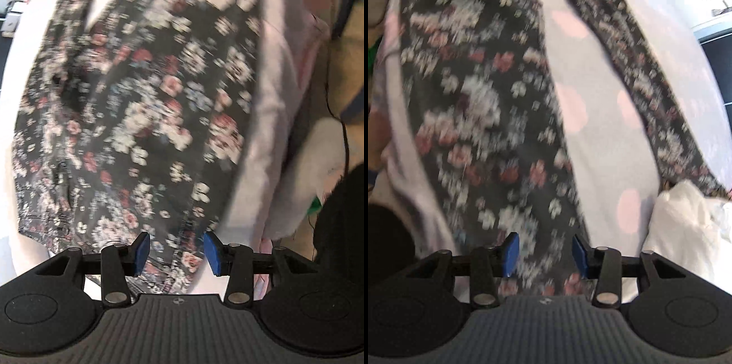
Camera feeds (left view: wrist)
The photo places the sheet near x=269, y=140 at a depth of 16 cm.
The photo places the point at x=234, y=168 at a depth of 16 cm.
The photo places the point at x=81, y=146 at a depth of 25 cm.
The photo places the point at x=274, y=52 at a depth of 14 cm.
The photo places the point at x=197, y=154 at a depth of 17 cm.
